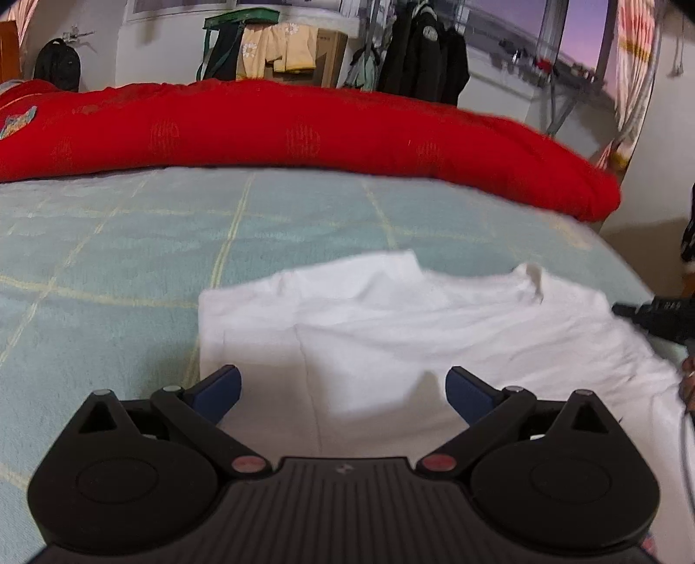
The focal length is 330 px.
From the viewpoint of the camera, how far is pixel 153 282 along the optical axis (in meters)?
0.206

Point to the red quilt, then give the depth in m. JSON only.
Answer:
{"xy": [304, 130], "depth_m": 0.395}

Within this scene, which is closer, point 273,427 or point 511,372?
point 273,427

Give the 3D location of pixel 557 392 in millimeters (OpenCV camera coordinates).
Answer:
(137, 64, 169)

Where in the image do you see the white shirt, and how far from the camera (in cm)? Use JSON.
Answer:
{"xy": [391, 339], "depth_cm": 19.0}

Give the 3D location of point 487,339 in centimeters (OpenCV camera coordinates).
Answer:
(9.5, 3.0, 20.0)

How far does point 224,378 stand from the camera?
0.117 m

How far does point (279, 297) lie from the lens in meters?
0.203

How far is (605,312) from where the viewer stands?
26.4cm

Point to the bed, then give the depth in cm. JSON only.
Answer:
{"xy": [130, 243], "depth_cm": 23.7}

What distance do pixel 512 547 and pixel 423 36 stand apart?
1.408 meters

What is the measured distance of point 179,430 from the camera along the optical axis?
0.070 m

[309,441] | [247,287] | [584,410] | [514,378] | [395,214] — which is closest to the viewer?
[584,410]

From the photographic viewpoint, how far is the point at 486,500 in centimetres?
4.6

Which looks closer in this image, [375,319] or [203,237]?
[375,319]

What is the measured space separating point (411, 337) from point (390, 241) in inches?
5.37

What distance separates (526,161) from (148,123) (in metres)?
0.635

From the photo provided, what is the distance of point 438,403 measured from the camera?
156 mm

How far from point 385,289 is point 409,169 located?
11.89 inches

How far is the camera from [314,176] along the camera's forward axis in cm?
41.3
